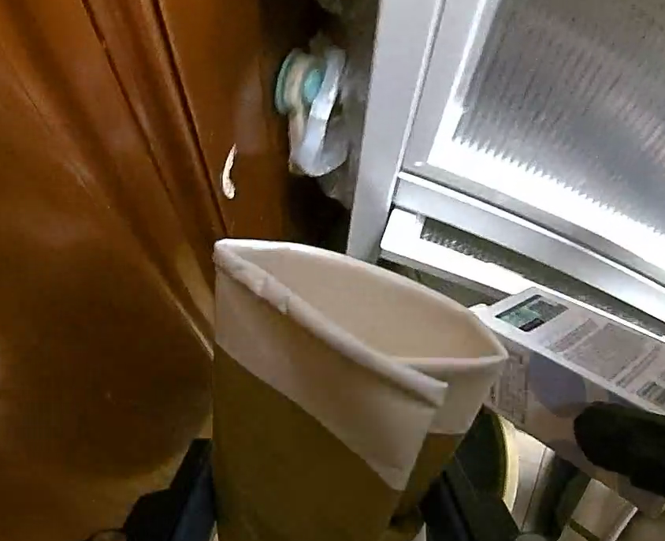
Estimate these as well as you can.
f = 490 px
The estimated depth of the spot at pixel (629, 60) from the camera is 0.137 metres.
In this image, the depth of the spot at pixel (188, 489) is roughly 0.084 metres.
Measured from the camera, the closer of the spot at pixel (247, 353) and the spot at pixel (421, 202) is the spot at pixel (247, 353).
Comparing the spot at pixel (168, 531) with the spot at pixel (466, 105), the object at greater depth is the spot at pixel (466, 105).
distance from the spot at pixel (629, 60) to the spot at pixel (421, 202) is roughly 0.126 metres
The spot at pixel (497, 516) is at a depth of 0.074 metres.
